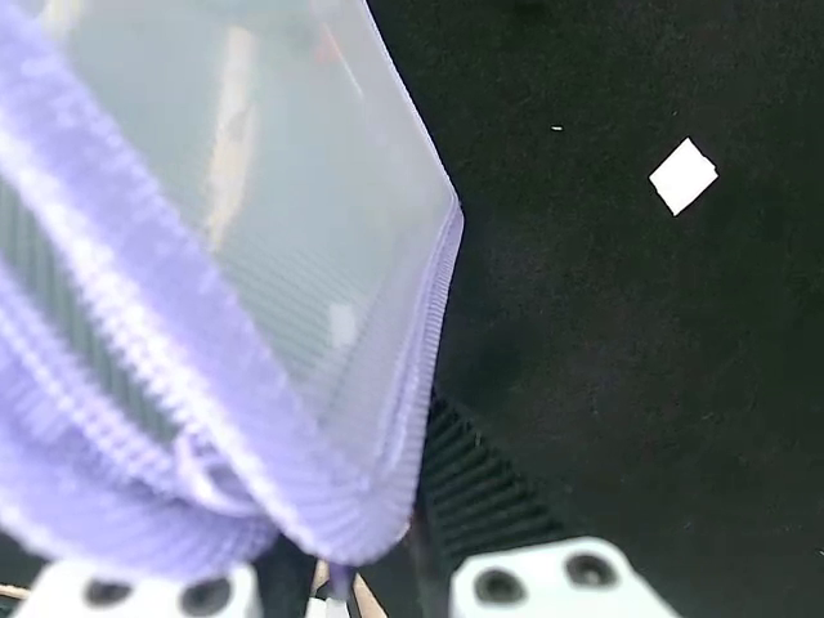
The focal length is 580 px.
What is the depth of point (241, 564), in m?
0.070
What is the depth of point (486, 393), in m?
0.270
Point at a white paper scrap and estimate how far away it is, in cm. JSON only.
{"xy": [683, 175], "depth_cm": 25.1}
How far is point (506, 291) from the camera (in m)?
0.259
